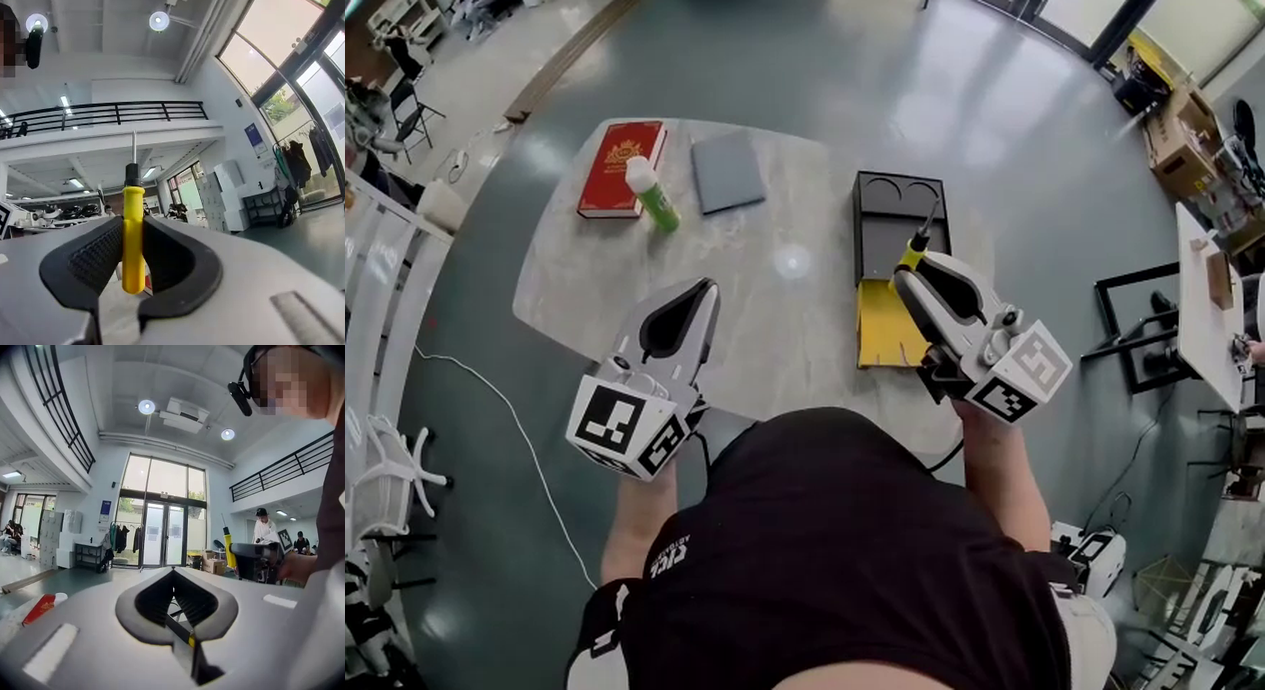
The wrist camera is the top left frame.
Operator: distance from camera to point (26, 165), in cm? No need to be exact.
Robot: Approximately 221cm
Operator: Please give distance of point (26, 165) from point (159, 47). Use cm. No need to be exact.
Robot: Approximately 547cm
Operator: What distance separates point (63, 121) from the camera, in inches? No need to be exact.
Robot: Approximately 85in
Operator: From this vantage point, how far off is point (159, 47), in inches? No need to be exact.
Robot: Approximately 134in
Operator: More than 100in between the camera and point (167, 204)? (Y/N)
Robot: Y
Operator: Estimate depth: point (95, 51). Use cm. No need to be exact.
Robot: Approximately 286cm
